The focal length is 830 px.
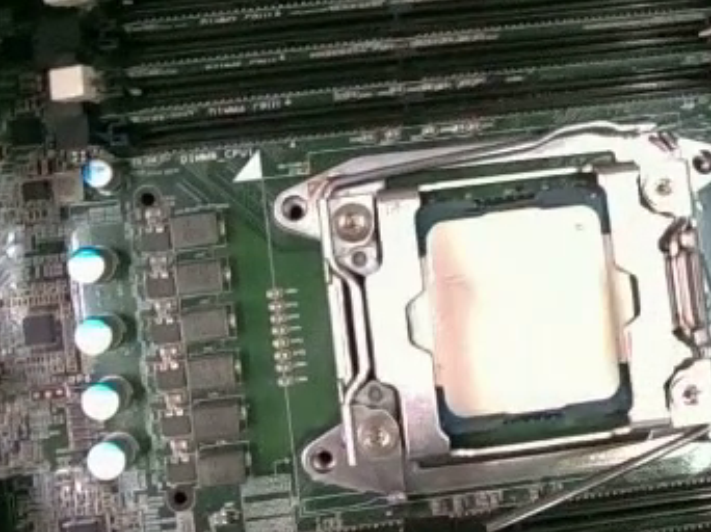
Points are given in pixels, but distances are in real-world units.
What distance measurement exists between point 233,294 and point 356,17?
67mm

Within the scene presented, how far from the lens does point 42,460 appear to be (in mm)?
185

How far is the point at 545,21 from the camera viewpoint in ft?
0.607

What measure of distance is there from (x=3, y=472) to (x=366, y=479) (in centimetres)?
7.9

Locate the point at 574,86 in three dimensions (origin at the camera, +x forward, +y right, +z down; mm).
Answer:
(183, 50, -41)

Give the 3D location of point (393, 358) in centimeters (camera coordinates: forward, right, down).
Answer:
(17.9, 0.8, 2.0)

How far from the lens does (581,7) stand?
182 millimetres

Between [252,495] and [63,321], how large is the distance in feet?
0.186

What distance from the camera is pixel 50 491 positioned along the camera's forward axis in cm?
18.5

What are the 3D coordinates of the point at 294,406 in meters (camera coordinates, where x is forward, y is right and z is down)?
(0.185, -0.013, 0.031)

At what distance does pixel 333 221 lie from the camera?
17.9cm

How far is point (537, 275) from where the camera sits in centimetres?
17.7

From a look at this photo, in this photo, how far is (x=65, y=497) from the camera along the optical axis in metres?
0.185

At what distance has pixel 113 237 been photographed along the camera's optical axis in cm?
18.5

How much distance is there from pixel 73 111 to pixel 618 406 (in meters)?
0.133

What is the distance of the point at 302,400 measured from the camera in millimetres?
185

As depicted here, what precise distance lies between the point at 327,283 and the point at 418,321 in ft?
0.070

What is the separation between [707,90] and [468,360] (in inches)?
3.26
